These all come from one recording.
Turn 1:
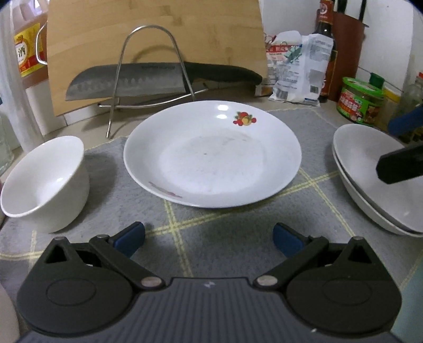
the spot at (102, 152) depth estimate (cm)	22.9
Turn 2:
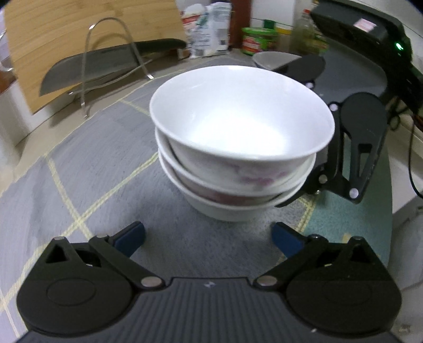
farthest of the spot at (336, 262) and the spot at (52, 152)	spot at (52, 152)
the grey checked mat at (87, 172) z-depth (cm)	19.3
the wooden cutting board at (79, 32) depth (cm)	19.8
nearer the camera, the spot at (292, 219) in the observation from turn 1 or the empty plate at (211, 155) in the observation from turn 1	spot at (292, 219) in the observation from turn 1
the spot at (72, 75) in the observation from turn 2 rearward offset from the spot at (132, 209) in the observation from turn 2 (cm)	5.1
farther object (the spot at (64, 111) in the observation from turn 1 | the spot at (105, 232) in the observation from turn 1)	spot at (64, 111) in the observation from turn 1
